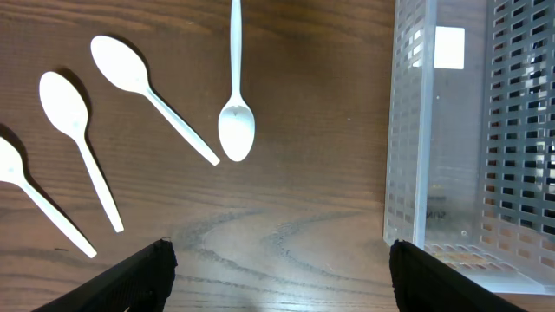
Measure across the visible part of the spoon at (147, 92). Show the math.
Actual size ≈ 17.5 cm
Endpoints: (93, 38), (218, 162)
Size in the image = sqrt((218 - 93)^2 + (162 - 38)^2) = 176 px
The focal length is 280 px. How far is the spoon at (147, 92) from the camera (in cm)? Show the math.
Distance from the camera = focal length * actual size / size in the image = 280 * 17.5 / 176 = 27.8 cm
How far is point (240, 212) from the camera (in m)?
0.295
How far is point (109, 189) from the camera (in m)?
0.288
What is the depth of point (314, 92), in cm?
29.8
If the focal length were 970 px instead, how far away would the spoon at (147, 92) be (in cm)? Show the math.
Distance from the camera = focal length * actual size / size in the image = 970 * 17.5 / 176 = 96.4 cm
